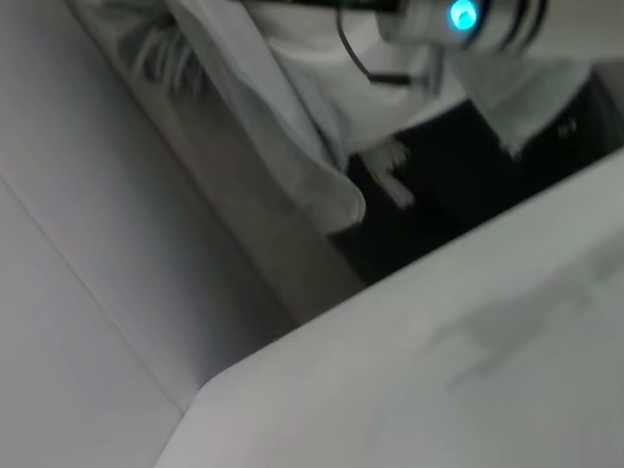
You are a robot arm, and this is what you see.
Q: How far away from the viewer does the surface at (122, 311) sit in centimetres?
A: I'd estimate 84.9 cm.
Q: Camera distance of the surface at (498, 327) in centimetres?
A: About 56.5 cm from the camera.
Q: depth check: the surface at (314, 47) vs the surface at (205, 74), which is farther
A: That would be the surface at (205, 74).
Q: Estimate the distance from the camera to the surface at (190, 99). Report lengths in centimetres.
A: About 112.1 cm from the camera.
Q: Measure the surface at (190, 99) to the surface at (314, 47), straight line. Report lengths in centimetres.
A: That's roughly 31.9 cm.
Q: Estimate the distance from the camera to the surface at (53, 39). Report lengths in centimetres.
A: Close to 101.1 cm.
Q: Estimate the distance that separates the surface at (498, 327) and the surface at (95, 208). Report lengths in centimetres.
A: Just about 51.8 cm.
Q: From the camera, how far is the surface at (95, 208) in centimetres?
A: Looks like 90.3 cm.
